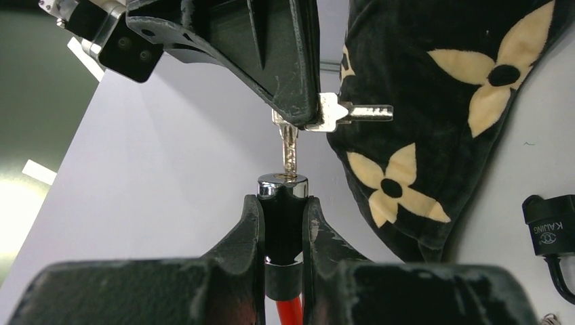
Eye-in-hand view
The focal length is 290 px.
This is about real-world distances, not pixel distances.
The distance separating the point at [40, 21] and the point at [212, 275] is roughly 175.1 cm.
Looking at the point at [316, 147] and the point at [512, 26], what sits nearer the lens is the point at [512, 26].
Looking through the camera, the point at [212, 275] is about 3.4 cm away.
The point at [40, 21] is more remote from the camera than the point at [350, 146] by 77.6 cm.
